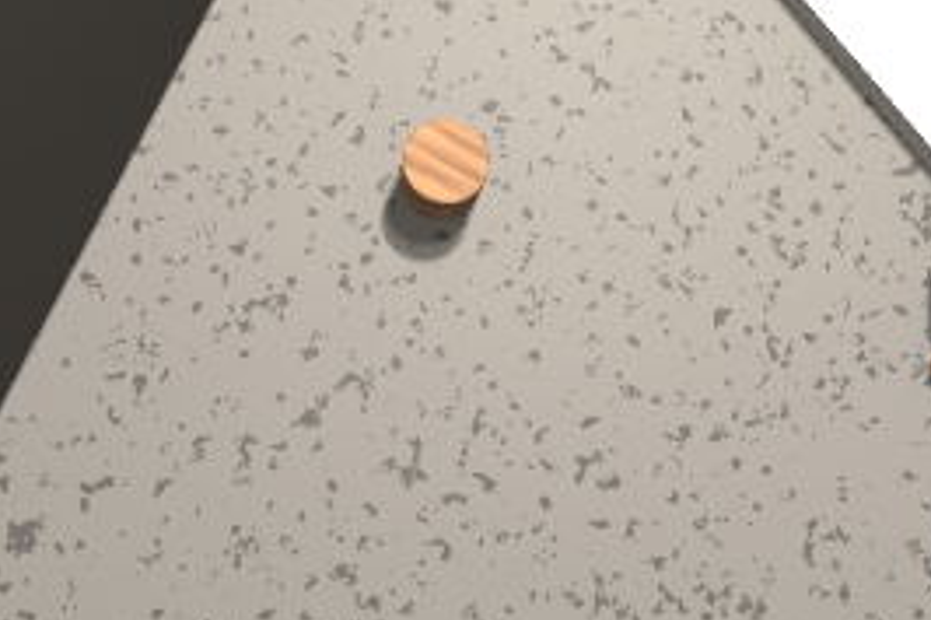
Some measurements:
Please state the horizontal and vertical adjustment that aligns the gripper's axis with the spot at pixel (358, 5).
A) right by 38 millimetres / down by 65 millimetres
B) right by 38 millimetres / up by 65 millimetres
C) left by 38 millimetres / up by 65 millimetres
D) left by 38 millimetres / down by 65 millimetres
Answer: C) left by 38 millimetres / up by 65 millimetres
How far is the cylinder in front of your fingers, counting only the direction they point?
A) 555 millimetres
B) 132 millimetres
C) 271 millimetres
Answer: C) 271 millimetres
